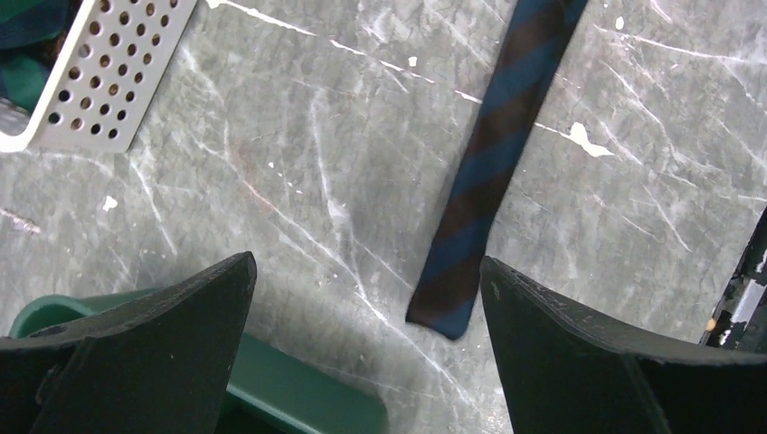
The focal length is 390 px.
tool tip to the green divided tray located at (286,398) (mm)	121
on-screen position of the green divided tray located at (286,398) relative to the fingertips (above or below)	below
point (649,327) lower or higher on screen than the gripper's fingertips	lower
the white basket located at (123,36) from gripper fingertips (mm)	235
